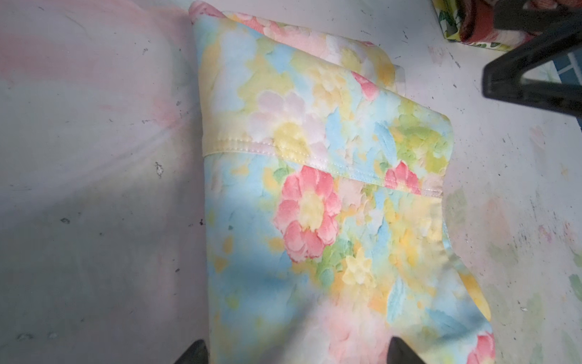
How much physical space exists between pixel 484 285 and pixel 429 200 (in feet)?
0.421

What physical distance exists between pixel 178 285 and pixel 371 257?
0.356 ft

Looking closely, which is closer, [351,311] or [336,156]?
[351,311]

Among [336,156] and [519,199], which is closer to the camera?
[336,156]

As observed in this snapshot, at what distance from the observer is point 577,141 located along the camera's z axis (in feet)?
1.314

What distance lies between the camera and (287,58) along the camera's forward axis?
0.135m

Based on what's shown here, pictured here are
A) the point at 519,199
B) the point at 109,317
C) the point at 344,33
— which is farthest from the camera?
the point at 519,199

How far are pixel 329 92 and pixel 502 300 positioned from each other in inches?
10.41

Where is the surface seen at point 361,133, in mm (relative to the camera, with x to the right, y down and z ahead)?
(43, -27, 150)

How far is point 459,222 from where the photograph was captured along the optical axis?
22.9 centimetres

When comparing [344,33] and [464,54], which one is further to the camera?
[464,54]

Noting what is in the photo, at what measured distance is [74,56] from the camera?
0.448ft

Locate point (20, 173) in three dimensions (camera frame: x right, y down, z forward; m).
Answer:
(-0.124, -0.003, 0.114)

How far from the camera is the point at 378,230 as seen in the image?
0.146 m

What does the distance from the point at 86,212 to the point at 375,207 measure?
6.14 inches

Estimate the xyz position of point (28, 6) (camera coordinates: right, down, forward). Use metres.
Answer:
(-0.132, -0.083, 0.135)

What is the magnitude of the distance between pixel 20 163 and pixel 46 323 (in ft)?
0.227

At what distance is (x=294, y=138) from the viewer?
0.126 m

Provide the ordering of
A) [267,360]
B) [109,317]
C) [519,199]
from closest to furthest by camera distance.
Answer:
[267,360]
[109,317]
[519,199]

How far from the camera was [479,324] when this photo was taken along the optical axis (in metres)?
0.147

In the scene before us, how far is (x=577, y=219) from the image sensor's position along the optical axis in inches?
13.26

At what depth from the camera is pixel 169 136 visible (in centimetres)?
14.4

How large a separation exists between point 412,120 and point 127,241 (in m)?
0.189
